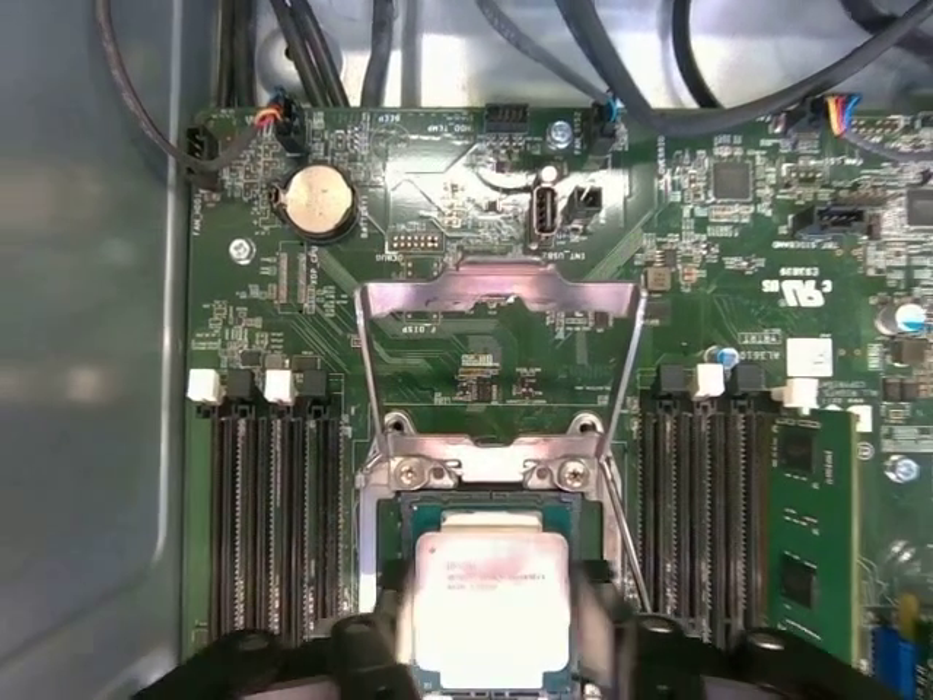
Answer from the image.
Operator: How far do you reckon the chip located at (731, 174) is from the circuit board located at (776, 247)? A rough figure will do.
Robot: 26 millimetres
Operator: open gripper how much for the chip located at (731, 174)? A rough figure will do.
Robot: 11 millimetres
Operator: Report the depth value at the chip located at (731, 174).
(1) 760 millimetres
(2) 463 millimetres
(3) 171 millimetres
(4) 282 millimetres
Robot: 3
